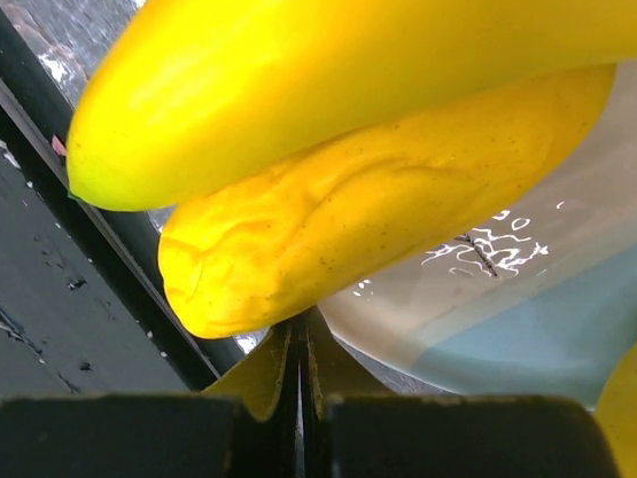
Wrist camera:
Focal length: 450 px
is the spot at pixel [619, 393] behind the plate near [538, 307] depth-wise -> no
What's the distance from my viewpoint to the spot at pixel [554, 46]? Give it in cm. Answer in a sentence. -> Measured from the camera, the spot at pixel [554, 46] is 6.2 cm away.
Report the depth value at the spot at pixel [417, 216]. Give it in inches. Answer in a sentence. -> From the viewpoint of this photo, the spot at pixel [417, 216] is 3.6 in away.
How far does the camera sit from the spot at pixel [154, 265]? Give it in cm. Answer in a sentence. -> The spot at pixel [154, 265] has a depth from the camera of 19.4 cm.
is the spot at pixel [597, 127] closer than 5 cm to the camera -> no
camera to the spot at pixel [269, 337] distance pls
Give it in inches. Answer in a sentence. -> The camera sees the spot at pixel [269, 337] at a depth of 4.4 in.
